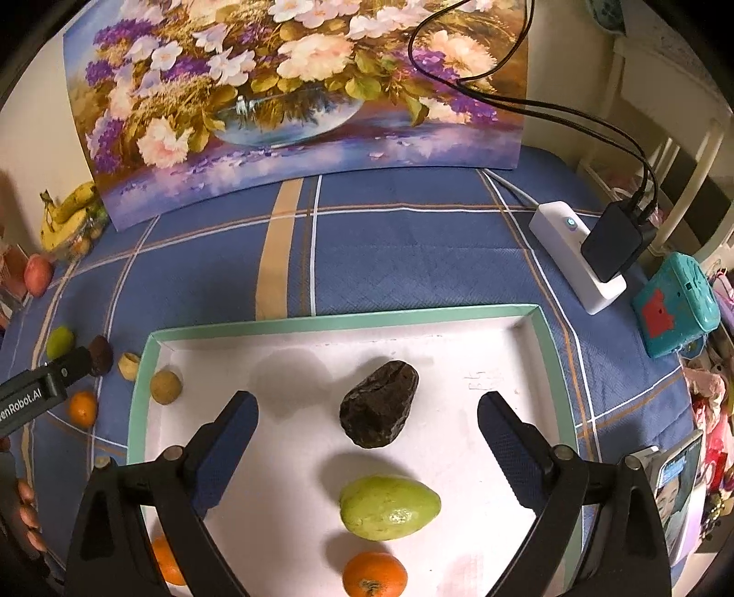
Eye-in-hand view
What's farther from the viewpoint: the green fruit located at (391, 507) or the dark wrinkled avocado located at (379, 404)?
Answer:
dark wrinkled avocado
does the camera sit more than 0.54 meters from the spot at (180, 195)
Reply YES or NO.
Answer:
NO
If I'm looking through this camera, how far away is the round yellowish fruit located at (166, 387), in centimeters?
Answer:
16.2
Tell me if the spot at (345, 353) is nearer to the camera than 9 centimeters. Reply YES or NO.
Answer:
NO
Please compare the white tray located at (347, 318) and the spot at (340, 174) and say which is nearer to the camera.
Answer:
white tray located at (347, 318)
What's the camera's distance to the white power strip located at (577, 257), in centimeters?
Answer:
19.4
